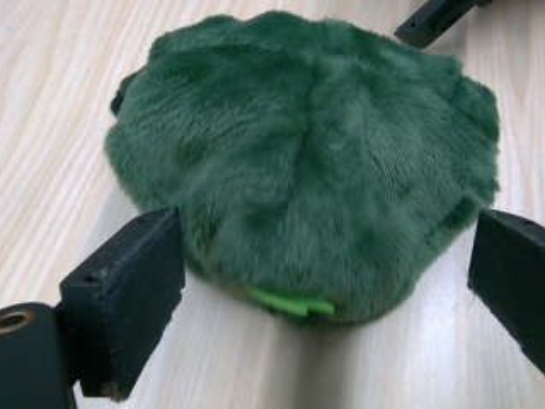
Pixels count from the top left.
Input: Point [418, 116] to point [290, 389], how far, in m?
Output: 0.118 m
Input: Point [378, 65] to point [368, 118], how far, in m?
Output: 0.027 m
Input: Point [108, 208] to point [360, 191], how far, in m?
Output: 0.129 m
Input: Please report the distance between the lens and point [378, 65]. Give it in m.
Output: 0.140 m
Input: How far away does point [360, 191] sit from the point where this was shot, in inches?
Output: 4.7 in
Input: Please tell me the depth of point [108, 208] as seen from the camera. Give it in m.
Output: 0.187 m
